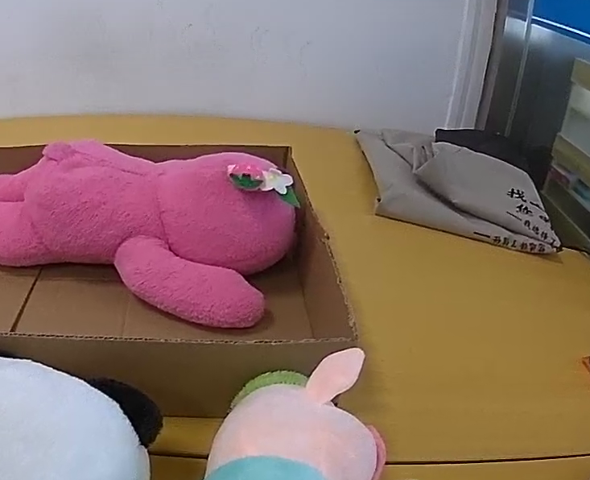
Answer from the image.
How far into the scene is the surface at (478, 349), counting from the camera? 473 millimetres
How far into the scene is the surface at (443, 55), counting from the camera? 979 millimetres
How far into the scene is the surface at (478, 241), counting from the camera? 687 millimetres
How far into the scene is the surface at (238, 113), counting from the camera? 992 millimetres
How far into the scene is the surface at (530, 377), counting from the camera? 453 millimetres
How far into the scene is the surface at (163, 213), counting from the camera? 439 millimetres
